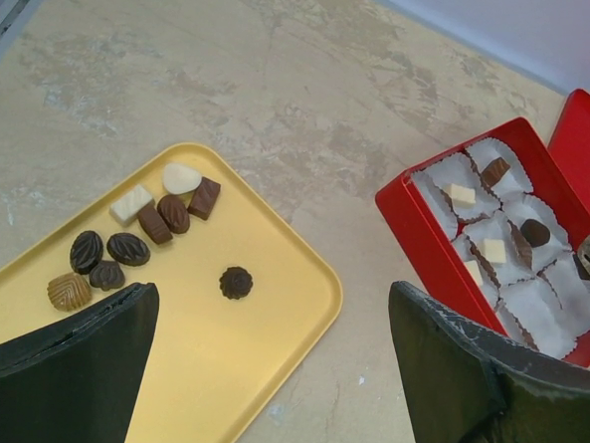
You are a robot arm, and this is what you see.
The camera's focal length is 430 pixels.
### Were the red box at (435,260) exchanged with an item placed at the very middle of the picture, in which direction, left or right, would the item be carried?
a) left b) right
b)

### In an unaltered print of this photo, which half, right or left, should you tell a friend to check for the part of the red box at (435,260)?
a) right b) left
a)

